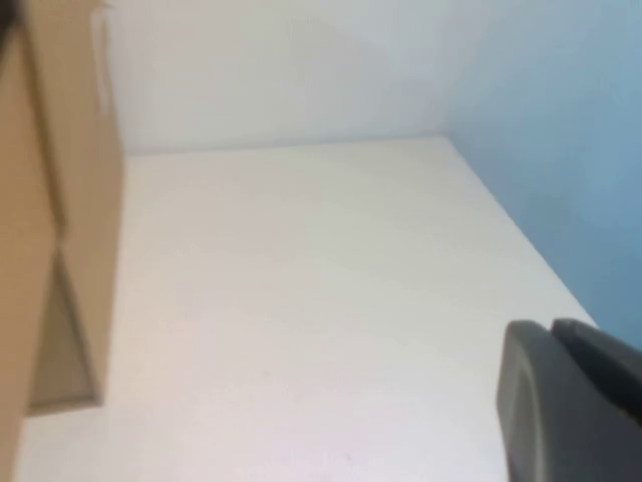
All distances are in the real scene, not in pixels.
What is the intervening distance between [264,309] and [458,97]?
1.262ft

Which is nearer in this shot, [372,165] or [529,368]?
[529,368]

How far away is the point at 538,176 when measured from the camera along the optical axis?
812 millimetres

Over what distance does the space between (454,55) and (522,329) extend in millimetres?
637

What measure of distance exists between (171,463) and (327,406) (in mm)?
109

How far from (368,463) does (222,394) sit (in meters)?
0.114

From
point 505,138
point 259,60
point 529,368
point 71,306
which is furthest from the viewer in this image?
point 505,138

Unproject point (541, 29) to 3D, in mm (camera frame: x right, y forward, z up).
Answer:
(256, 685, 245)

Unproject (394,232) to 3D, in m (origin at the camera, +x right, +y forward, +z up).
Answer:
(0.080, 0.595, 0.015)

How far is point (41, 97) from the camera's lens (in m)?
0.298

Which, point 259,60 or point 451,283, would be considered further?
point 259,60

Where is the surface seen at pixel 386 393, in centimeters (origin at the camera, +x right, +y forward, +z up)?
(5.3, 43.3, -10.4)

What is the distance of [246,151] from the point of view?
0.729m

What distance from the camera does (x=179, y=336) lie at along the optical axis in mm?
478

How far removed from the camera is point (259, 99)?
0.686 meters

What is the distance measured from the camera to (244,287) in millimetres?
526

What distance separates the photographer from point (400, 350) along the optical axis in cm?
46.6

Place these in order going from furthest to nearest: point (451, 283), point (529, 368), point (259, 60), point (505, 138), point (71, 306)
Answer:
point (505, 138) → point (259, 60) → point (451, 283) → point (71, 306) → point (529, 368)

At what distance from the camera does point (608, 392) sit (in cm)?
8.9

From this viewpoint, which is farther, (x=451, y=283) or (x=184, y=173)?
(x=184, y=173)

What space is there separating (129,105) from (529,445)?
25.34 inches

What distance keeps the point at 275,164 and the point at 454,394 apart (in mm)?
369

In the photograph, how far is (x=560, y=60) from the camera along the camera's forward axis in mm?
714
